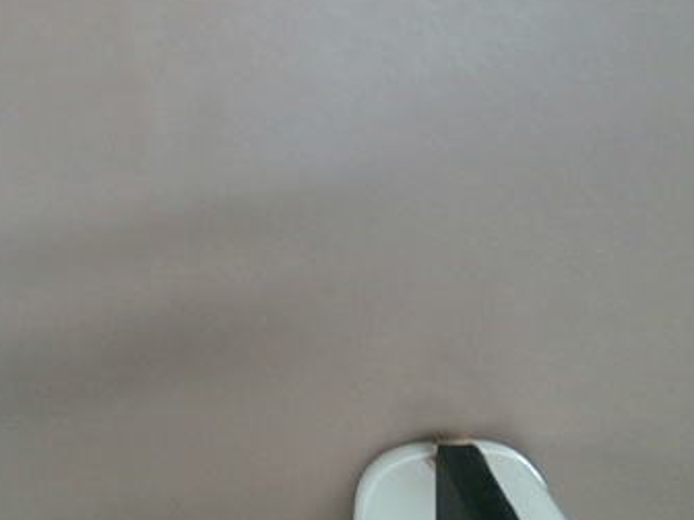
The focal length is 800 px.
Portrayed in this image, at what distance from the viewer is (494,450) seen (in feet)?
1.961

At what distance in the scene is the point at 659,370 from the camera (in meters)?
0.613

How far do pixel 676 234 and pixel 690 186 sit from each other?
0.114 ft

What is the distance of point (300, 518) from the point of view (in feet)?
2.032

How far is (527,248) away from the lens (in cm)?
58.8

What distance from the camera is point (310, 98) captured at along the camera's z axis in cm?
55.8

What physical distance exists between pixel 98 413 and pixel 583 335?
1.175 ft

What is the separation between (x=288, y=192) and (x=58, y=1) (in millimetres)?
212

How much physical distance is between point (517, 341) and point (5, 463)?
0.391m

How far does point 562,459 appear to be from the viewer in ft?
2.038

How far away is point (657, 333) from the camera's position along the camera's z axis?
607mm

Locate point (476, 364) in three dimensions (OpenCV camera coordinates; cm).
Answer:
(9.1, 7.3, 60.3)

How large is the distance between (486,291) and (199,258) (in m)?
0.207

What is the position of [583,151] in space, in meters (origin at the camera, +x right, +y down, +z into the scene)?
(0.165, -0.078, 0.578)

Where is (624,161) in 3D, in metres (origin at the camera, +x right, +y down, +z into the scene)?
(0.194, -0.070, 0.582)

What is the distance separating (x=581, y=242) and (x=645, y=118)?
0.097 meters

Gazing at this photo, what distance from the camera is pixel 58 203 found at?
1.832ft

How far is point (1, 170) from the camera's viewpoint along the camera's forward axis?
0.551 metres
